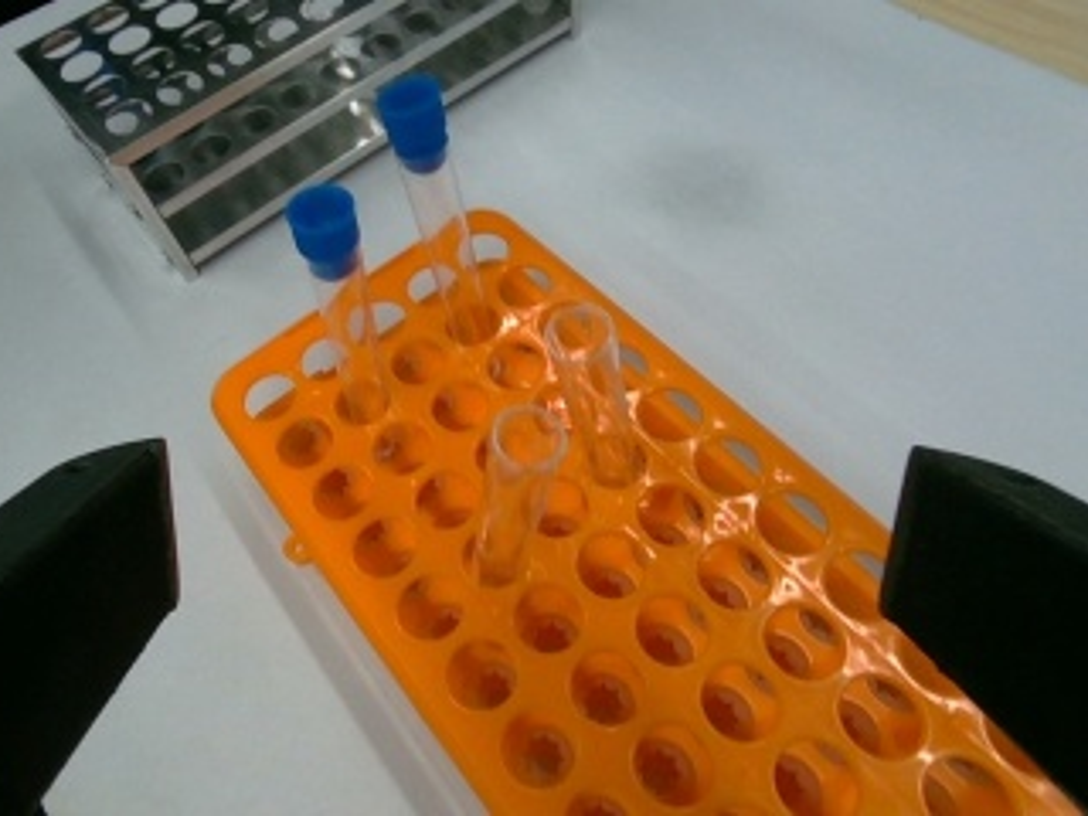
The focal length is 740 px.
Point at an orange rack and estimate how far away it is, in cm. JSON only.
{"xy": [688, 678], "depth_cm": 18.2}
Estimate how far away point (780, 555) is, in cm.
19.4
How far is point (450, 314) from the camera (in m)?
0.238
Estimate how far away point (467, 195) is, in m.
0.345
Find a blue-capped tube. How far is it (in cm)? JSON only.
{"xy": [317, 212], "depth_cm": 17.2}
